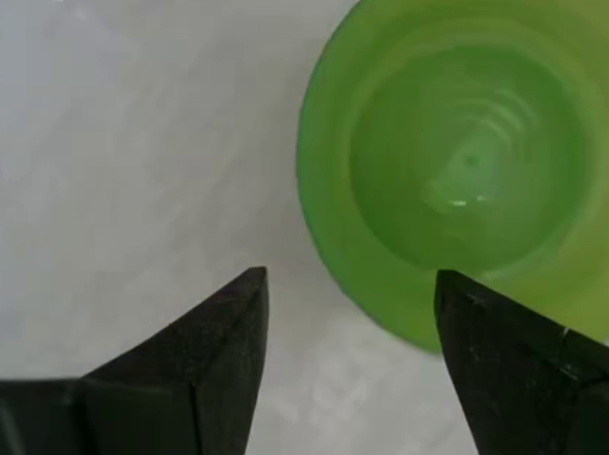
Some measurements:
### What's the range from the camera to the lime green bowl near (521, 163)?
16.6 cm

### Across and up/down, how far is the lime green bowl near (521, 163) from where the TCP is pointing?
6.5 cm right / 1.2 cm up

